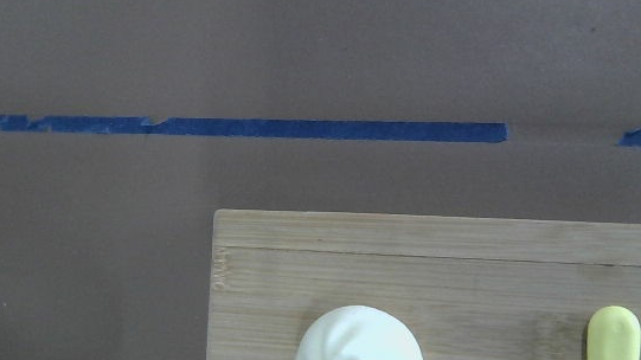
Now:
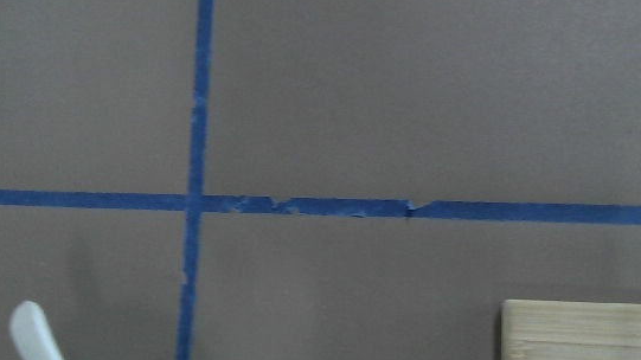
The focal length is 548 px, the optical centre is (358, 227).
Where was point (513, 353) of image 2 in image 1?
[217, 258]
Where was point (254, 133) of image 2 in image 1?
[13, 53]
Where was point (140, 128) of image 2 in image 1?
out of view
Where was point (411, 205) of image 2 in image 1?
[150, 122]
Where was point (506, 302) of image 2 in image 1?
[216, 212]
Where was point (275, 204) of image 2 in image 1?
[30, 122]
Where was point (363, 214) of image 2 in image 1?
[107, 131]
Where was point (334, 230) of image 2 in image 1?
[81, 146]
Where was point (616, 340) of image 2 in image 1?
[305, 245]
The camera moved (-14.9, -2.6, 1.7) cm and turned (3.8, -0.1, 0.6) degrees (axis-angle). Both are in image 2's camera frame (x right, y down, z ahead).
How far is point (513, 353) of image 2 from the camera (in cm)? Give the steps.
In image 1: (217, 258)
Lens distortion: small
With the camera's turn undone = (217, 258) rotated by (-3.8, 0.1, -0.6) degrees = (218, 296)
Shift in x = 218 − 513 = -295 px
Pixels from centre = 218 − 358 = -140 px
Depth = (focal length × move right − pixels from centre × move ahead) ÷ shift = (548 × (-14.9) − (-140) × 1.7) ÷ (-295) = (-8165.2 − (-238)) ÷ (-295) = -7927.2 ÷ (-295) = 26.9 cm
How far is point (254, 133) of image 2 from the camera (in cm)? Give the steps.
In image 1: (13, 53)
Lens distortion: small
With the camera's turn undone = (13, 53) rotated by (-3.8, 0.1, -0.6) degrees = (19, 96)
Shift in x = 19 − 254 = -235 px
Pixels from centre = 19 − 358 = -339 px
Depth = (focal length × move right − pixels from centre × move ahead) ÷ shift = (548 × (-14.9) − (-339) × 1.7) ÷ (-235) = (-8165.2 − (-576.3)) ÷ (-235) = -7588.9 ÷ (-235) = 32.3 cm
